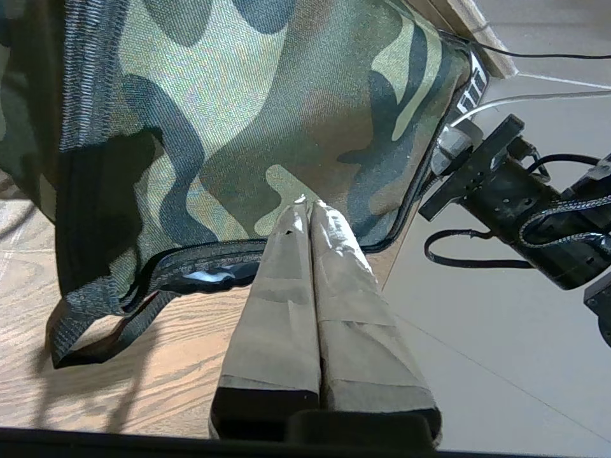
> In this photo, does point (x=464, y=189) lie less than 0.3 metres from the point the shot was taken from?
No
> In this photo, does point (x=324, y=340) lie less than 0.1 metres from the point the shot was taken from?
Yes
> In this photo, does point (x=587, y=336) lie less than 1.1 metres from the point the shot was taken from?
Yes
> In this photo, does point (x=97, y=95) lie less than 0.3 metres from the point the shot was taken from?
Yes
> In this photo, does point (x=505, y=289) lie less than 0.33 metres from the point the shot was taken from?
No
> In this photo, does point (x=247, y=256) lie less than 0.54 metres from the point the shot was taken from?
Yes
